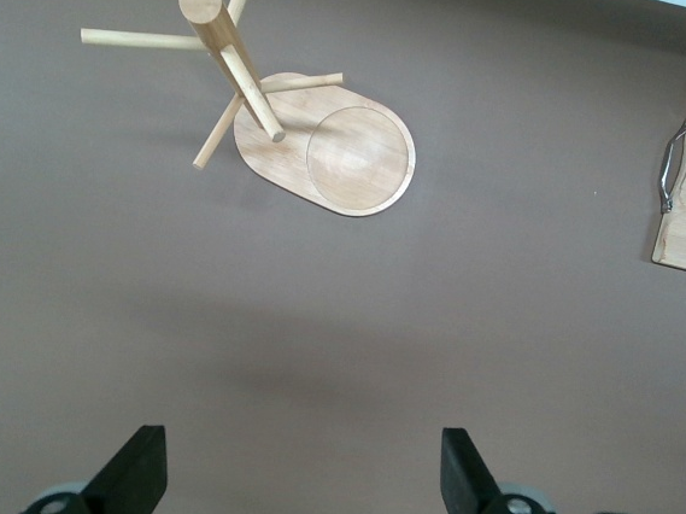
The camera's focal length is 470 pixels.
What's the distance from my viewpoint to the point at [681, 385] in mm? -> about 592 millimetres
Any idea how far the point at [311, 315] is from the point at [382, 38] in mm? -> about 339 millimetres
What's the depth of the point at [48, 42] in this frame in mm? -> about 533 millimetres
how far is it the point at [253, 198] to the point at [48, 42]
Measure in mm. -> about 296 millimetres
Give me the range from the camera to the point at [359, 486]. Measure in mm. -> about 584 millimetres
